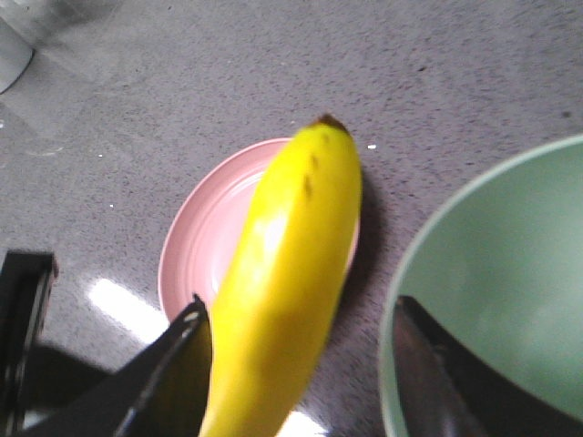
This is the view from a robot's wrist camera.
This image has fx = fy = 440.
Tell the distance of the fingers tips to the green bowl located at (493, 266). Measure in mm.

160mm.

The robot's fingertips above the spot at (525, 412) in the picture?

Yes.

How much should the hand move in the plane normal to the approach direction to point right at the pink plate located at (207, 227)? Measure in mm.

Left by 82mm, down by 98mm.

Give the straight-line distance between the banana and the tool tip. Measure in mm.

28mm.

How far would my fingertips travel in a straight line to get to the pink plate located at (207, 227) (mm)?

328mm.

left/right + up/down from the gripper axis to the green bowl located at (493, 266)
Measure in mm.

Right by 106mm, down by 41mm.

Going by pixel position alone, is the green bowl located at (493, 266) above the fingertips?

Yes.

